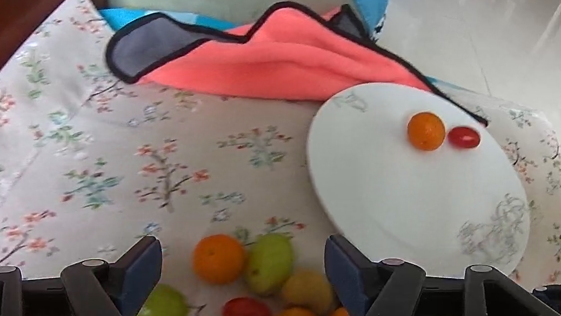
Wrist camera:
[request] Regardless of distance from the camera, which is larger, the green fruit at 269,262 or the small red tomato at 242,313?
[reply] green fruit
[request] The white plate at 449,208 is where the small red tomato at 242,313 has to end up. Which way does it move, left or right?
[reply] right
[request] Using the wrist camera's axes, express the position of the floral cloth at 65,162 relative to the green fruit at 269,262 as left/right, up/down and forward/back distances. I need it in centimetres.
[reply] left by 14.3, up by 5.4, forward by 5.2
